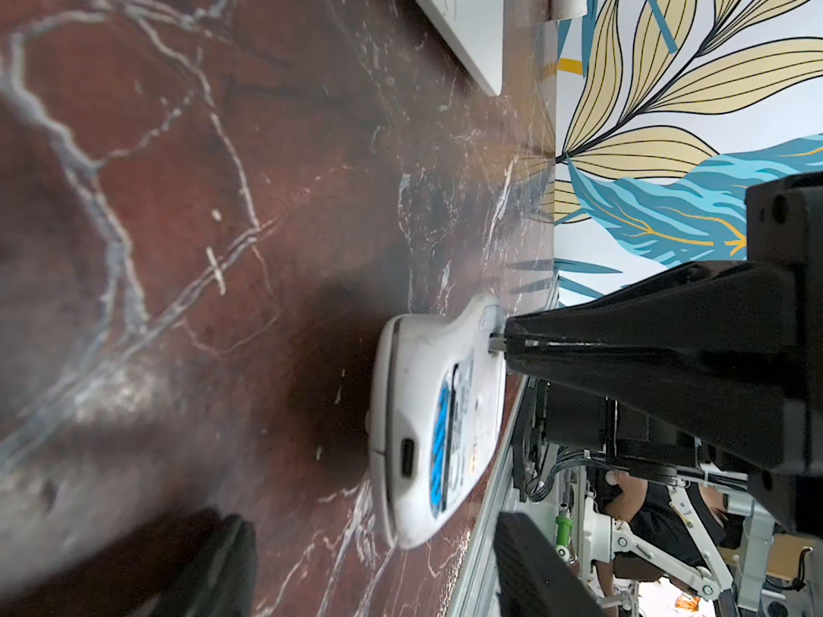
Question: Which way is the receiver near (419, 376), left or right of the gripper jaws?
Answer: Right, judging by the image.

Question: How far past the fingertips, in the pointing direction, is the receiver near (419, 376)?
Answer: 2.8 cm from the fingertips.

